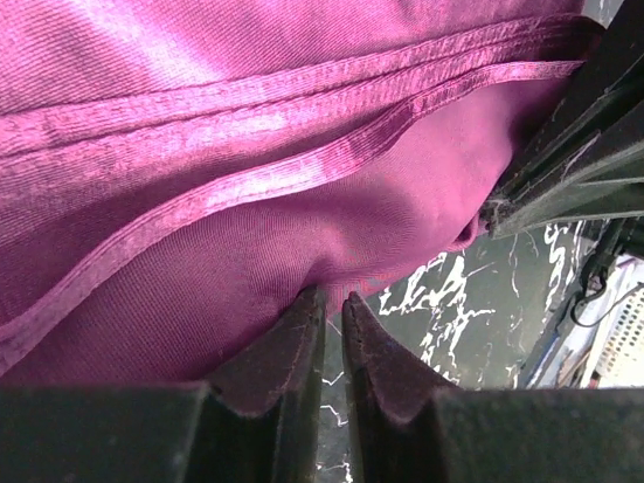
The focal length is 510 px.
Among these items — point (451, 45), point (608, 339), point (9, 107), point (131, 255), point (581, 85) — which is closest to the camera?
point (9, 107)

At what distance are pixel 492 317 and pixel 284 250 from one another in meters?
0.218

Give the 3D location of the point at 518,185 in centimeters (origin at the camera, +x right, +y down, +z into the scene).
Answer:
(7.8, -2.2, 19.8)

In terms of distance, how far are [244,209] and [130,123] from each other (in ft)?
0.112

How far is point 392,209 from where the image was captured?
0.519 ft

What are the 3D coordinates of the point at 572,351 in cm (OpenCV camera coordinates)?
(32.5, 14.3, 64.4)

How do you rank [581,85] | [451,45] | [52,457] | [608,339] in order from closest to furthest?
[52,457] → [451,45] → [581,85] → [608,339]

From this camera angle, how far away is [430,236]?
179 millimetres

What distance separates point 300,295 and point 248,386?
60 mm

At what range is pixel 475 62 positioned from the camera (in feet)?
0.539

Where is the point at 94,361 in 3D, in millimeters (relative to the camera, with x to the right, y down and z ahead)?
(-46, 24, 103)

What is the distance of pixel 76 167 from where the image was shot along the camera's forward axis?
0.087 meters

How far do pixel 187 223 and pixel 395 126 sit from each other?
6.8cm

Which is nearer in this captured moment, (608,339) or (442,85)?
(442,85)

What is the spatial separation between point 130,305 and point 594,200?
0.189 metres

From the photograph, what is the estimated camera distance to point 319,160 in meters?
0.126

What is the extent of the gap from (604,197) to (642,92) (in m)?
0.046

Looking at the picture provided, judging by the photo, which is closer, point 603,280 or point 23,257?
point 23,257

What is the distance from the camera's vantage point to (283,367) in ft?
0.284

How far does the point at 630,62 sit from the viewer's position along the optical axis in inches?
6.67

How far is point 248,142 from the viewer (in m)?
0.112

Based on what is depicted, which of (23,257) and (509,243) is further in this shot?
(509,243)

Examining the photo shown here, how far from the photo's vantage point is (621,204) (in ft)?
0.683
